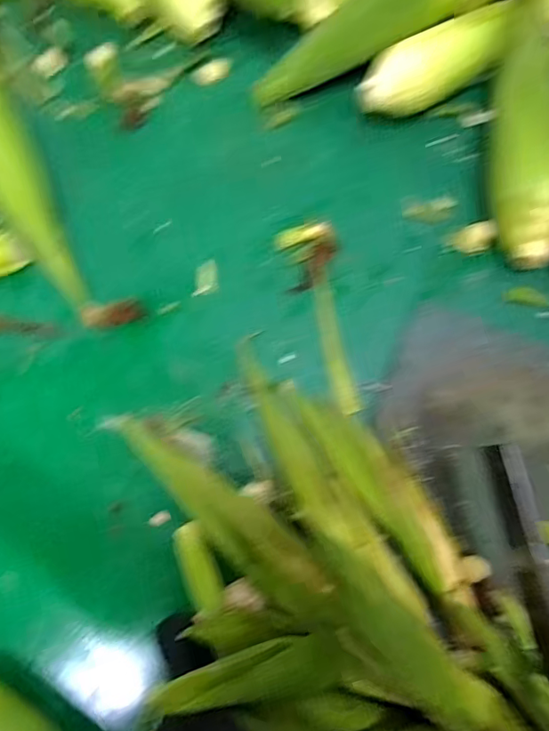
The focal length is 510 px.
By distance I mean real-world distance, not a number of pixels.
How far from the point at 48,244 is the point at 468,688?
1.892ft

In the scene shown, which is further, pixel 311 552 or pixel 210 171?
pixel 210 171

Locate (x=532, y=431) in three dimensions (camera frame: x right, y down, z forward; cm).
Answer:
(26.5, 6.9, 51.6)

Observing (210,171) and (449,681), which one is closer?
(449,681)

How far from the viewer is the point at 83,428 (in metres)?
0.544

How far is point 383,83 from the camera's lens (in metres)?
0.548

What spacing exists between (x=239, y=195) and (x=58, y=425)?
0.322 m

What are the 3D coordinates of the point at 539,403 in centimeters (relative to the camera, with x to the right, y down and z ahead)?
(27.1, 3.9, 51.6)

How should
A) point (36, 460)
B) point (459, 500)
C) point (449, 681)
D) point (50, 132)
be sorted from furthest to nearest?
point (50, 132) > point (36, 460) > point (459, 500) > point (449, 681)

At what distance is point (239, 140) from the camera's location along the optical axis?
0.607 m

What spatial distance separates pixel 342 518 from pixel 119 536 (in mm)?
239

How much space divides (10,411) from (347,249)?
400 mm

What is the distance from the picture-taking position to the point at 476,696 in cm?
38.8

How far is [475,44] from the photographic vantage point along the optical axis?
1.807 ft

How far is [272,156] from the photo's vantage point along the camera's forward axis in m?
0.601

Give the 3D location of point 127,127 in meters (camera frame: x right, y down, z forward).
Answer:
(-0.167, -0.270, 0.611)

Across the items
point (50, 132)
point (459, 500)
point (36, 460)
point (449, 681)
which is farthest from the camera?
point (50, 132)

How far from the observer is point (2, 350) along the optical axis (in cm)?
55.6

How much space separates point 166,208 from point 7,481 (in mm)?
339

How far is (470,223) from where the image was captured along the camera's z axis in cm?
56.3

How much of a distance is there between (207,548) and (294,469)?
10.9 centimetres

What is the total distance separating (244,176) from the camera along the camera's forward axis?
601mm

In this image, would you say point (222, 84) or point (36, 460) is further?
point (222, 84)
